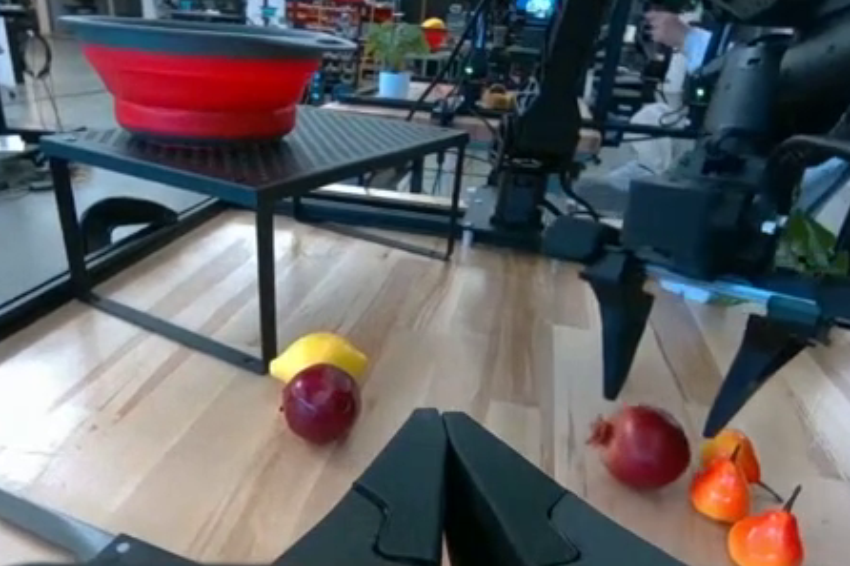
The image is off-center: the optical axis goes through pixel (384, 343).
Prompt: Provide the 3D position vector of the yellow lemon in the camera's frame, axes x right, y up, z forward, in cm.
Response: (-4.3, -0.7, 41.3)

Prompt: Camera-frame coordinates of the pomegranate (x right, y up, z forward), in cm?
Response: (15.2, -6.1, 35.3)

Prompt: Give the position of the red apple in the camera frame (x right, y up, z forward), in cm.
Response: (-3.5, -3.6, 36.5)

